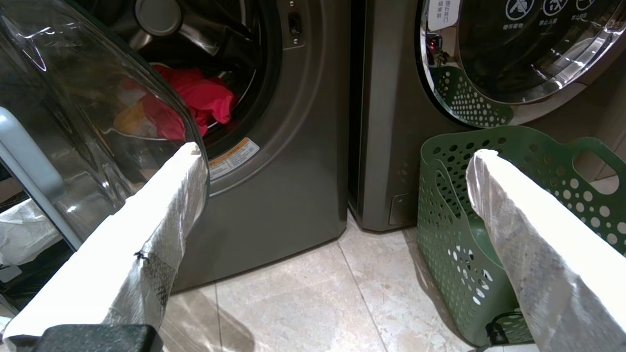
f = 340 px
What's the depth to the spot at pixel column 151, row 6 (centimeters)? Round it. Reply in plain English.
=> The estimated depth of the spot at pixel column 151, row 6 from the camera is 89 cm.
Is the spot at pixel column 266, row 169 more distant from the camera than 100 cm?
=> no
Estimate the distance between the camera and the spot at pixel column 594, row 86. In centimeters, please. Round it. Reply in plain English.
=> From the viewpoint of this photo, the spot at pixel column 594, row 86 is 81 cm away.
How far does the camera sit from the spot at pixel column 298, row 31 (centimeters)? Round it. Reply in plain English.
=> The estimated depth of the spot at pixel column 298, row 31 from the camera is 58 cm.
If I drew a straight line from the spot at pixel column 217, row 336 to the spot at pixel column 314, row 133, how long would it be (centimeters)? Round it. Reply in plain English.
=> A string stretched from the spot at pixel column 217, row 336 to the spot at pixel column 314, row 133 would measure 49 cm.
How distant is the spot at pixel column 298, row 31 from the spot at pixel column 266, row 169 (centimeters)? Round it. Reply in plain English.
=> The actual distance between the spot at pixel column 266, row 169 and the spot at pixel column 298, row 31 is close to 26 cm.
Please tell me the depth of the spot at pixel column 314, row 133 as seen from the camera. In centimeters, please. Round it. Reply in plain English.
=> As far as I can tell, the spot at pixel column 314, row 133 is 68 cm from the camera.
